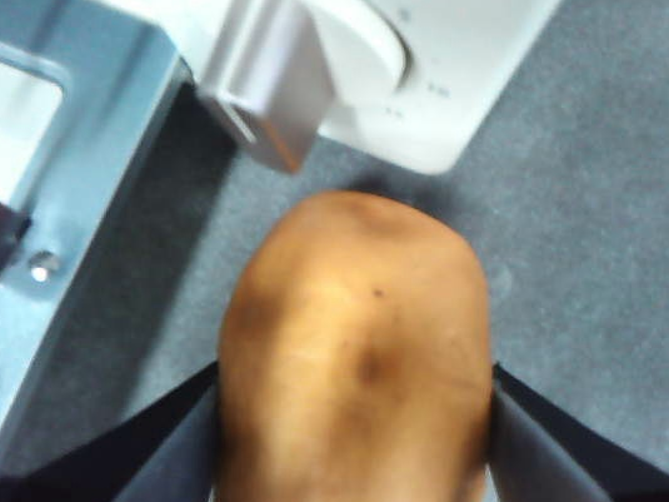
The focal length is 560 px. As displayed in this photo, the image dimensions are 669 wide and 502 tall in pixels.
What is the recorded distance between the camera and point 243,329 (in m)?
0.11

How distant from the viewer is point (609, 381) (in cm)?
15.5

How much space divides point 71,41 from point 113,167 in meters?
0.03

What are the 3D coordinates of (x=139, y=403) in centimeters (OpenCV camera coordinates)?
(-5.5, 4.3, 16.1)

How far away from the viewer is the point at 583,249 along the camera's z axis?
0.16 meters

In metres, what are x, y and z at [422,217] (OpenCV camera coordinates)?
(0.019, -0.007, 0.121)

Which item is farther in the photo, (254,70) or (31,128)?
(31,128)

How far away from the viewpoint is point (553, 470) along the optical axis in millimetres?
93

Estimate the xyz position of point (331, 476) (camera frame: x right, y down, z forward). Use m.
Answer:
(0.000, 0.038, 0.095)

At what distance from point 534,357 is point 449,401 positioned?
0.07 metres

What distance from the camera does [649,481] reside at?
0.08 m

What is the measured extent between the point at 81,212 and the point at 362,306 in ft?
0.21

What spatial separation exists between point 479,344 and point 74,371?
0.12m

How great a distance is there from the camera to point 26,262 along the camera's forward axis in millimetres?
122

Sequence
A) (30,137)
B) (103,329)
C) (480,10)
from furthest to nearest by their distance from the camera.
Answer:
1. (103,329)
2. (30,137)
3. (480,10)

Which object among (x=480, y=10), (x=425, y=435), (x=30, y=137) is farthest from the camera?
(x=30, y=137)

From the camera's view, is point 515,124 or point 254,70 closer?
point 254,70

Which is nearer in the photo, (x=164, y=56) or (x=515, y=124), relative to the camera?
(x=164, y=56)

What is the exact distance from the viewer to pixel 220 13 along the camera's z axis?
0.08m

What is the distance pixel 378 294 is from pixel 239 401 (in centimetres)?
3.3

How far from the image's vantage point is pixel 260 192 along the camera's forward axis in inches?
6.55

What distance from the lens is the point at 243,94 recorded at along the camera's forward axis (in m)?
0.07

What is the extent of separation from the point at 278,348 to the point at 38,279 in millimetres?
56
